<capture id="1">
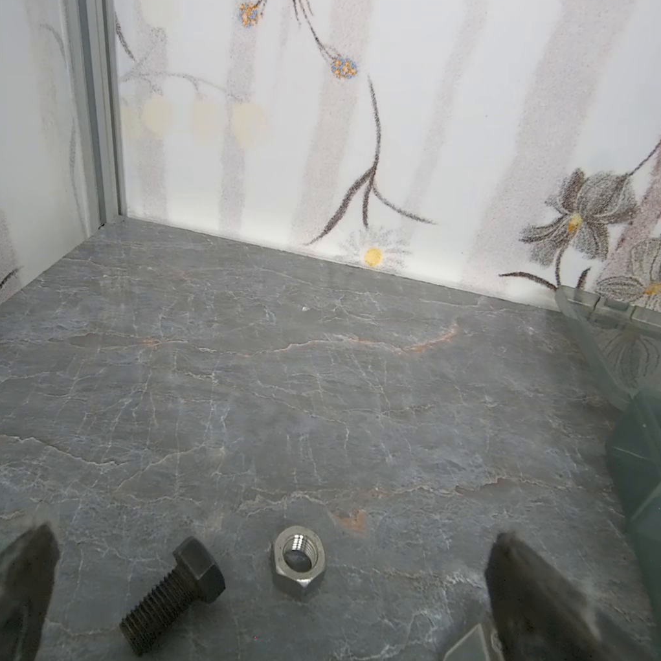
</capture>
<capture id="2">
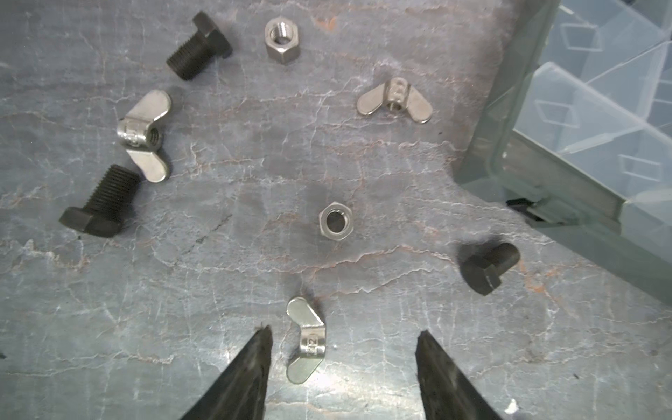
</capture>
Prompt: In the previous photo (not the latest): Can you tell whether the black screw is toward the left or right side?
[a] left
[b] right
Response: [a] left

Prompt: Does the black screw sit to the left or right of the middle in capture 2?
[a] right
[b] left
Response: [b] left

